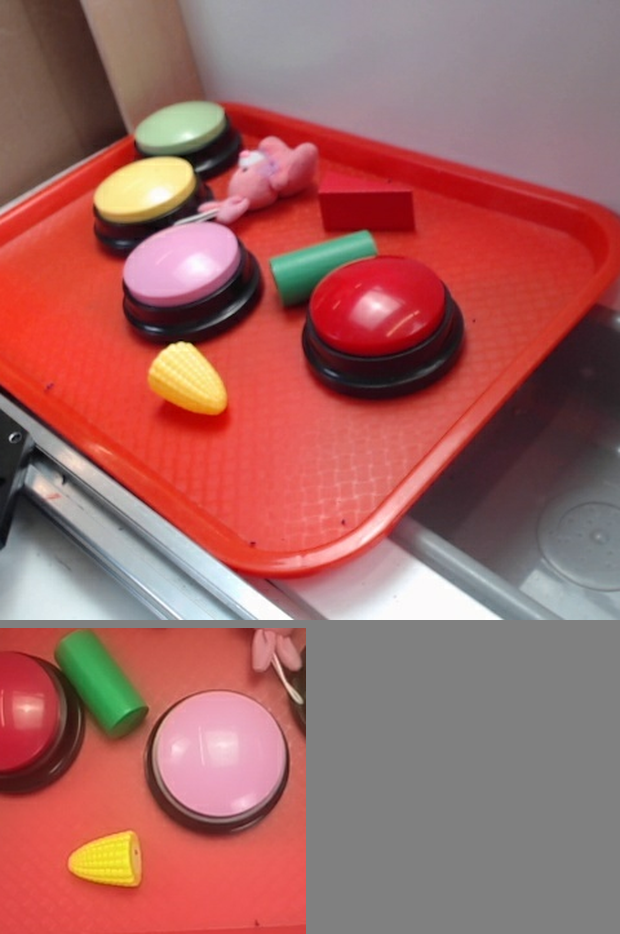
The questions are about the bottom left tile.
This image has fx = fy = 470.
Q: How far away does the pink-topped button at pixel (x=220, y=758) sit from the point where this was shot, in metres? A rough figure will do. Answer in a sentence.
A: Relative to the camera, the pink-topped button at pixel (x=220, y=758) sits at a depth of 0.27 m.
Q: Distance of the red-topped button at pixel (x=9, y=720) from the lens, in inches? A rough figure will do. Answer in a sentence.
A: Seen from the camera, the red-topped button at pixel (x=9, y=720) lies at a depth of 11 in.
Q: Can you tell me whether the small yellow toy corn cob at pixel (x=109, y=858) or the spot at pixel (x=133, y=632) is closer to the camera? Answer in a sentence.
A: In this photo, of the small yellow toy corn cob at pixel (x=109, y=858) and the spot at pixel (x=133, y=632), the one closer to the camera is the small yellow toy corn cob at pixel (x=109, y=858).
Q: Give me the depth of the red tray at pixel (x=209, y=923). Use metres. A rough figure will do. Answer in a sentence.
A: The camera sees the red tray at pixel (x=209, y=923) at a depth of 0.28 m.
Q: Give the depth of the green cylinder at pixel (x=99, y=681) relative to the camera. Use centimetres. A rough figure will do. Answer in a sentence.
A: The green cylinder at pixel (x=99, y=681) lies at roughly 29 cm from the camera.
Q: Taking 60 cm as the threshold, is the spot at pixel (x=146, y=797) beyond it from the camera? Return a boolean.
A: False
